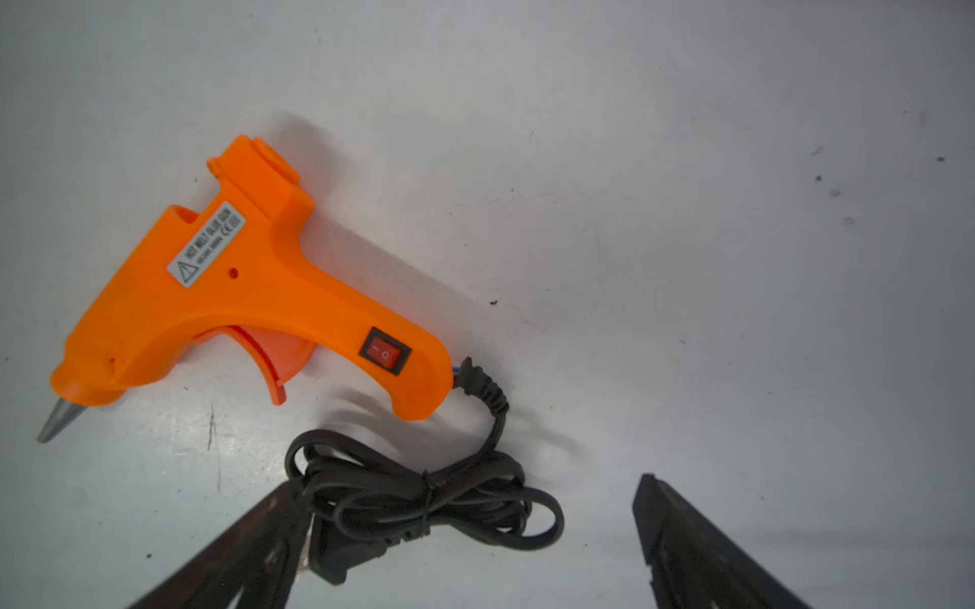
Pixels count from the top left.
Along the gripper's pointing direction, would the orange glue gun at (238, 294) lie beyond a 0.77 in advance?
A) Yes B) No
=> A
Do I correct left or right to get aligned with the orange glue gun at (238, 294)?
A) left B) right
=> A
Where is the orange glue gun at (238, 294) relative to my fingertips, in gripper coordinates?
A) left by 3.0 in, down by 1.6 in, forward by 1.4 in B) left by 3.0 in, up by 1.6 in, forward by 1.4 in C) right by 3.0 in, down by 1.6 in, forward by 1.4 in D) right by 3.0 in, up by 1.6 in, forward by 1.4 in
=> B
